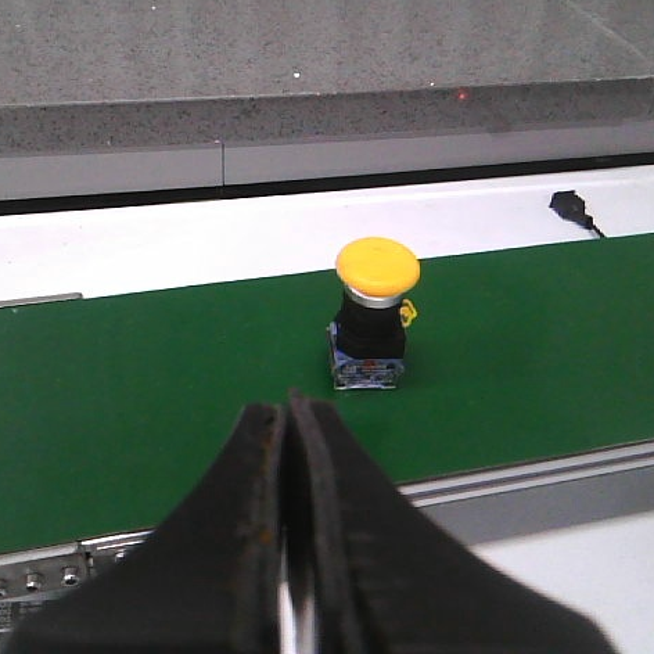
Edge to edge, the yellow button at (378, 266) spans 36 millimeters.
